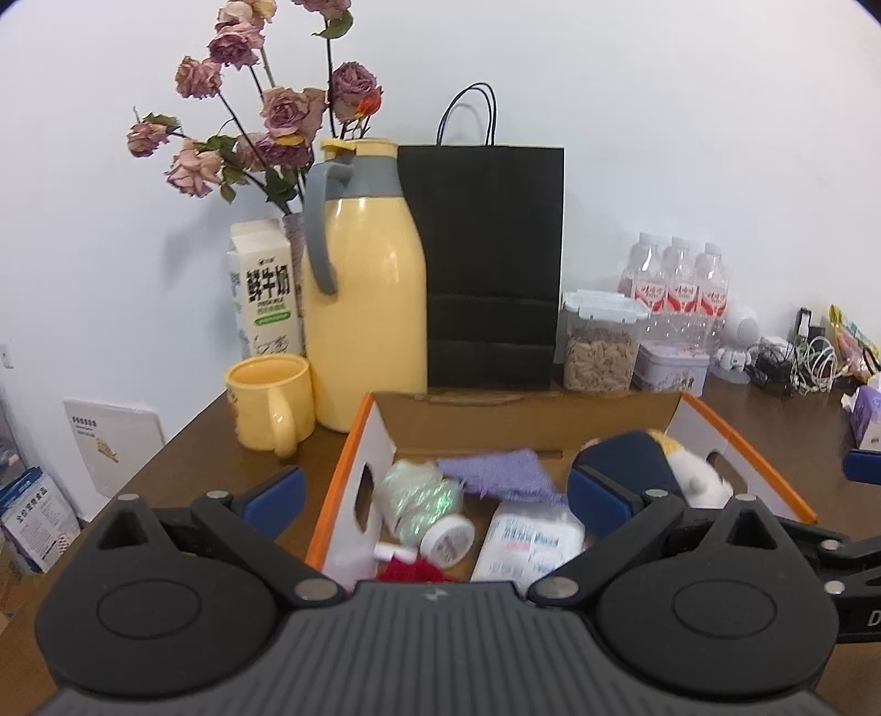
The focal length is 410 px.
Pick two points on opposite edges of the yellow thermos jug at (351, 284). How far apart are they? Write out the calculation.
Physical size ~ 13.4 cm
Endpoints: (301, 289), (426, 278)
Size in the image = sqrt((426 - 301)**2 + (289 - 278)**2) = 125 px
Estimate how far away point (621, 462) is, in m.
0.272
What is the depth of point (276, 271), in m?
0.484
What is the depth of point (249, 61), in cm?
33.0
